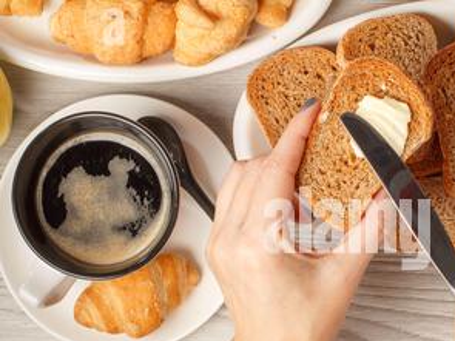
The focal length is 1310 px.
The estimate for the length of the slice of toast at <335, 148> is 9.5 cm.
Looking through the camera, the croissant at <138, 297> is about 77.4 cm away.
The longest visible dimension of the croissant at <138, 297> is 7.7 cm.
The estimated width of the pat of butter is 3.5 cm.
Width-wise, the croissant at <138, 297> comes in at 3.6 cm.
